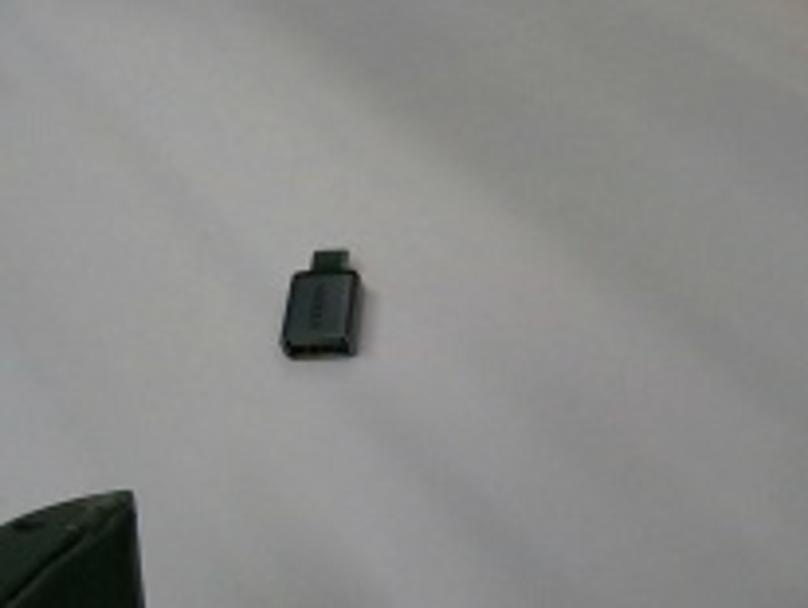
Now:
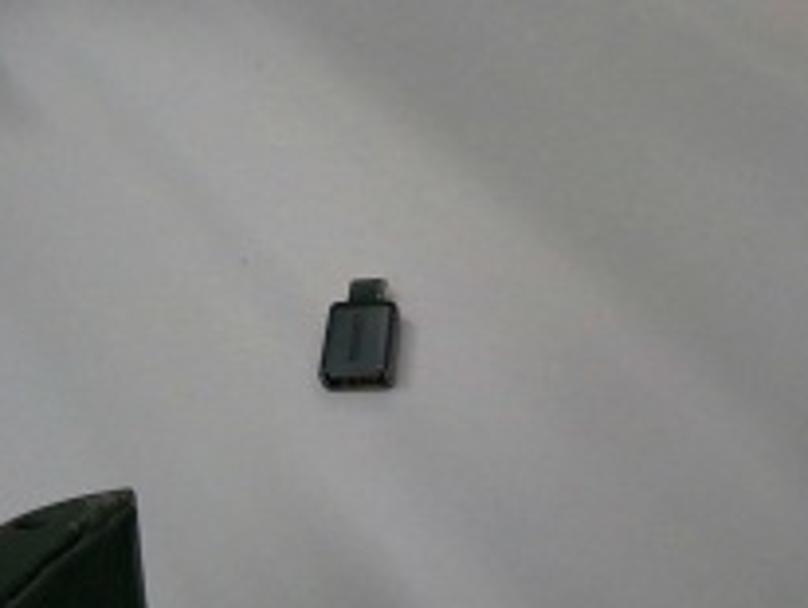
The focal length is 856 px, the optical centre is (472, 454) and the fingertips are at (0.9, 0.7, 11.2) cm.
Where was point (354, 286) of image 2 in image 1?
[317, 257]
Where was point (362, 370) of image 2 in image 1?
[324, 338]
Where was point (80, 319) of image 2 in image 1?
[41, 292]
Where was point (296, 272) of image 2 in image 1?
[258, 244]
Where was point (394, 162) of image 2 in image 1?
[358, 139]
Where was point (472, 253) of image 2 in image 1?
[436, 225]
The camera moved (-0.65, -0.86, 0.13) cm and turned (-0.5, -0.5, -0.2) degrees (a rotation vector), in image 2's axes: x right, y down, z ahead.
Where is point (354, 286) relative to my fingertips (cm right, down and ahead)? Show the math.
Match in image 1: (317, 257)
Lens distortion: small
With the camera's turn undone = (317, 257) rotated by (0.5, 0.5, 0.2) degrees = (325, 249)
Shift in y = 249 - 286 = -37 px
Pixels from centre = 249 - 454 = -205 px
Depth = (focal length * move down - pixels from centre * move ahead) / shift = (856 * (-0.86) - (-205) * 0.13) / (-37) = (-736.16 - (-26.65)) / (-37) = -709.51 / (-37) = 19.2 cm
Right of the camera = (x - centre x) * depth / focal length = (354 - 472) * 19.2 / 856 = -2.6 cm
Down from the camera = (y - centre y) * depth / focal length = (286 - 454) * 19.2 / 856 = -3.8 cm
From the fingertips = (right, down, depth) - fingertips = (-2.6, -3.8, 19.2) - (0.9, 0.7, 11.2) = (-3.5, -4.5, 8.0) cm
If I closed now, would that point be between the fingertips? no
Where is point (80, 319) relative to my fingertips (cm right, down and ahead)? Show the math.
Match in image 1: (41, 292)
Lens distortion: small
With the camera's turn undone = (41, 292) rotated by (0.5, 0.5, 0.2) degrees = (50, 283)
Shift in y = 283 - 319 = -36 px
Pixels from centre = 283 - 454 = -171 px
Depth = (focal length * move down - pixels from centre * move ahead) / shift = (856 * (-0.86) - (-171) * 0.13) / (-36) = (-736.16 - (-22.23)) / (-36) = -713.93 / (-36) = 19.8 cm
Right of the camera = (x - centre x) * depth / focal length = (80 - 472) * 19.8 / 856 = -9.1 cm
Down from the camera = (y - centre y) * depth / focal length = (319 - 454) * 19.8 / 856 = -3.1 cm
From the fingertips = (right, down, depth) - fingertips = (-9.1, -3.1, 19.8) - (0.9, 0.7, 11.2) = (-10.0, -3.8, 8.6) cm
If I closed now, would that point be between the fingertips? no
